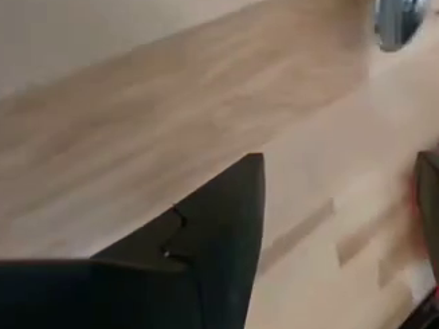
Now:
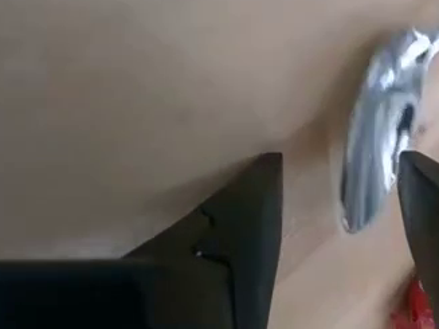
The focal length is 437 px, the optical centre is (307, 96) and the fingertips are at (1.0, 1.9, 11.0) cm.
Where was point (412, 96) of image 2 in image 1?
out of view
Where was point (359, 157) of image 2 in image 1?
out of view
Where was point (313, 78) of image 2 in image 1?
out of view
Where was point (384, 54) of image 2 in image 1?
out of view
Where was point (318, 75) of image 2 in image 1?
out of view
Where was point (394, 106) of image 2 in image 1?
out of view
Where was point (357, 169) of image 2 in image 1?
[389, 3]
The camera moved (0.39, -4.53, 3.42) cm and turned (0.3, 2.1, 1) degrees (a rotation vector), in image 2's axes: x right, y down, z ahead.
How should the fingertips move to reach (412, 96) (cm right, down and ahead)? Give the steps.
Match in image 1: out of view, so can't triangulate
Estimated depth ≈ 12.8 cm
Right of the camera = (x - centre x) · depth / focal length = (412 - 307) · 12.8 / 437 = 3.1 cm
Down from the camera = (y - centre y) · depth / focal length = (96 - 96) · 12.8 / 437 = 0.0 cm
From the fingertips = (right, down, depth) - fingertips = (3.1, 0.0, 12.8) - (1.0, 1.9, 11.0) = (2.1, -1.9, 1.8) cm
If I closed now, would that point be between the fingertips? no
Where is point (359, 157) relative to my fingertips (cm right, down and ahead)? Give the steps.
Match in image 1: out of view, so can't triangulate
Estimated depth ≈ 11.9 cm
Right of the camera = (x - centre x) · depth / focal length = (359 - 307) · 11.9 / 437 = 1.4 cm
Down from the camera = (y - centre y) · depth / focal length = (157 - 96) · 11.9 / 437 = 1.7 cm
From the fingertips = (right, down, depth) - fingertips = (1.4, 1.7, 11.9) - (1.0, 1.9, 11.0) = (0.4, -0.2, 0.9) cm
If I closed now, would that point be between the fingertips? maybe
